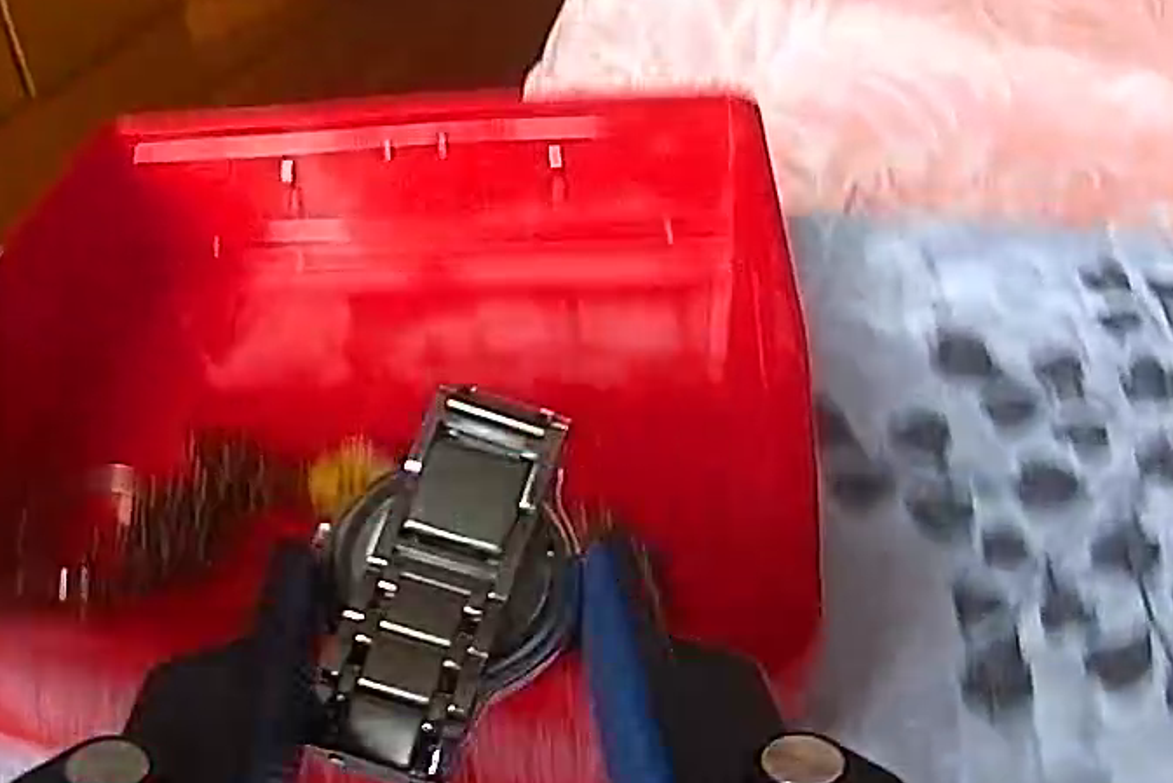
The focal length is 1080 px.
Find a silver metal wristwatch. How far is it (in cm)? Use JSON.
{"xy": [445, 560], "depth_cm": 11.6}
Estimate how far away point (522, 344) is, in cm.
36.8
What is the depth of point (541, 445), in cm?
12.5
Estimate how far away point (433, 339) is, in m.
0.378
